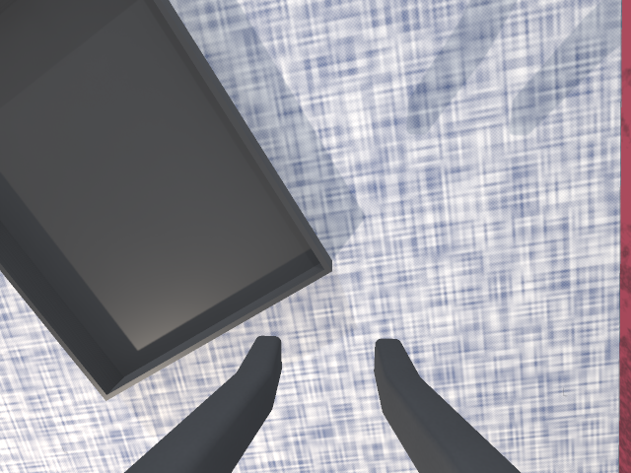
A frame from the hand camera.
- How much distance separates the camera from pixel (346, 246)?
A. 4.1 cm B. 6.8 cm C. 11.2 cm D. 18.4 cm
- D. 18.4 cm
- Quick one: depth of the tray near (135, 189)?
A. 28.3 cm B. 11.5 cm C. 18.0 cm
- C. 18.0 cm
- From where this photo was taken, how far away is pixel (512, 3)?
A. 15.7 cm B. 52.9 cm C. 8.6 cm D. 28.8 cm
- A. 15.7 cm
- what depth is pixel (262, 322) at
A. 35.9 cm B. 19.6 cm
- B. 19.6 cm
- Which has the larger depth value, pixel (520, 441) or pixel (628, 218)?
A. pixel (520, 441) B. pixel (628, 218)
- B. pixel (628, 218)
